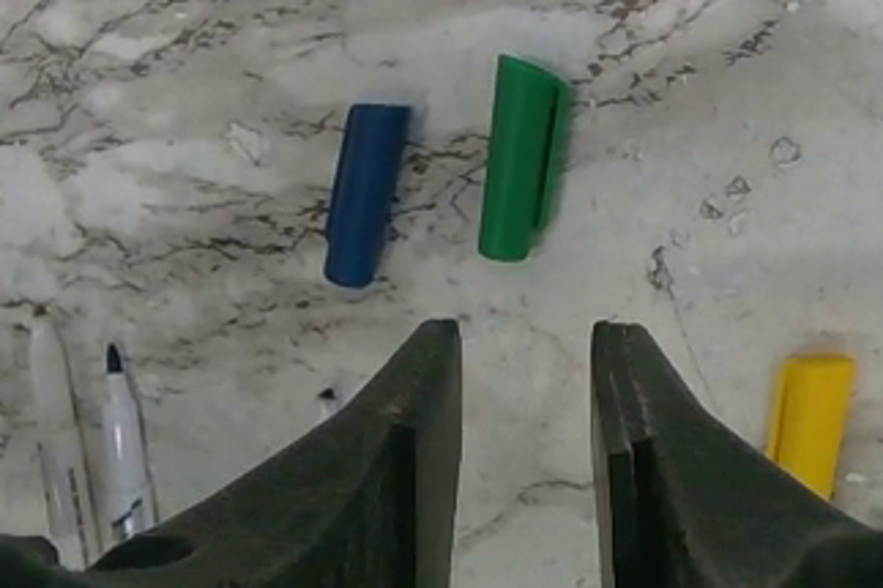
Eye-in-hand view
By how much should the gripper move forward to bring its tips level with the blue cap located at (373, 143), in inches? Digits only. 3
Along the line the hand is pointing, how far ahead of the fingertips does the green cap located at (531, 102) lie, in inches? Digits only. 3
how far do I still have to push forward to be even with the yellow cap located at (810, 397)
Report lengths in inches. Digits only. 1
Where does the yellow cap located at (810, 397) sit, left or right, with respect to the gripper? right
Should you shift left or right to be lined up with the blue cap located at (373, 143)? left
